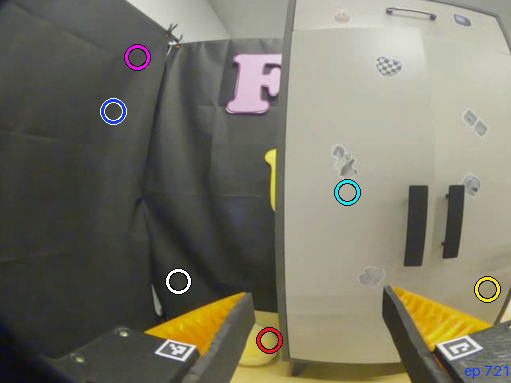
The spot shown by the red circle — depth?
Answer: About 66.1 centimetres
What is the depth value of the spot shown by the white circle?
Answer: About 100.5 centimetres
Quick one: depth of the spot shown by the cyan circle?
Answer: About 40.8 centimetres
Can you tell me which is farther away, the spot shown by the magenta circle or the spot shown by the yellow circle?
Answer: The spot shown by the magenta circle
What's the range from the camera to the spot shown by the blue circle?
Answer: About 87.9 centimetres
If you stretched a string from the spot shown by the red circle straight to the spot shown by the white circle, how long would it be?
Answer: About 50.6 centimetres
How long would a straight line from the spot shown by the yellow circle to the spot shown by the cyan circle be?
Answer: About 42.0 centimetres
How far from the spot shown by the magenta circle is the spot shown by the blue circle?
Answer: About 34.5 centimetres
